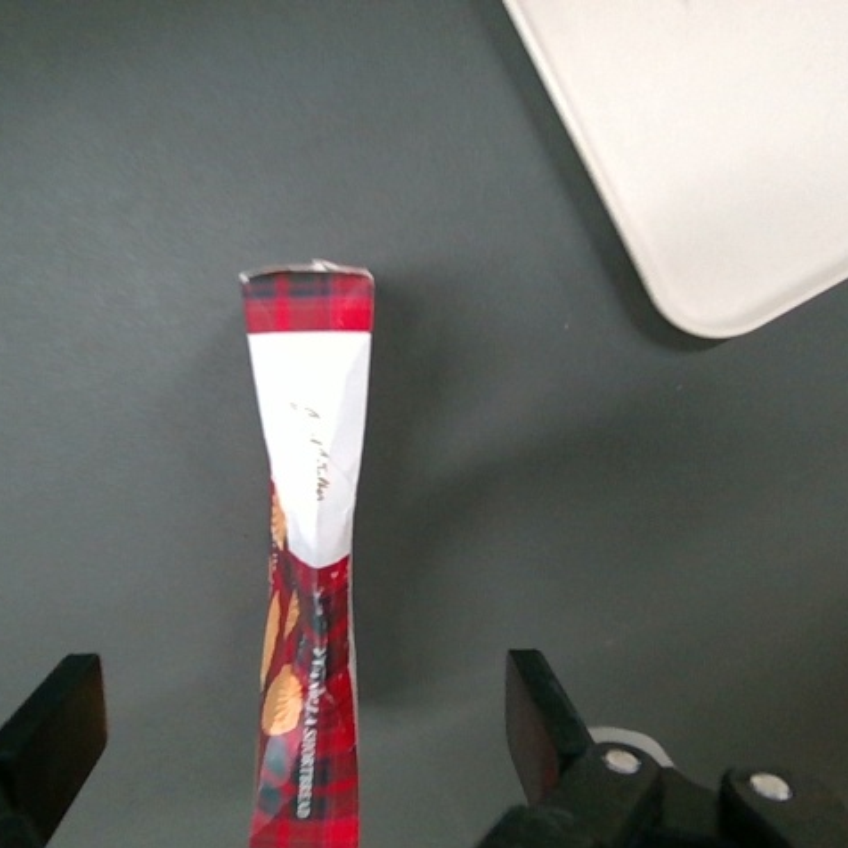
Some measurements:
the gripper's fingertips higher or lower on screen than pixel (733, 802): higher
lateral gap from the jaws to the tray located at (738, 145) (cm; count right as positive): 17.8
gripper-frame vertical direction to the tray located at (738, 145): up
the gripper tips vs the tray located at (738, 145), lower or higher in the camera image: lower
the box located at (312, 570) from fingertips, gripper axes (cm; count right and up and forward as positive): [0.0, 0.1, 5.5]
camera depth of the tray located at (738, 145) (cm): 29.3
